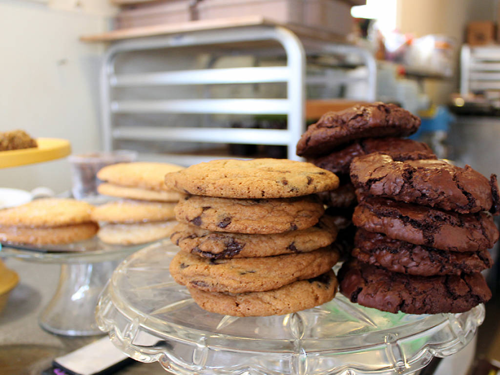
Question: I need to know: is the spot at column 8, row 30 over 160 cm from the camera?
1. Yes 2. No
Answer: 2

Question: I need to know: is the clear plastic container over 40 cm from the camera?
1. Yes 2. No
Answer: 1

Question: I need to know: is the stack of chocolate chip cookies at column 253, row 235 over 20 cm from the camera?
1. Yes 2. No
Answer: 1

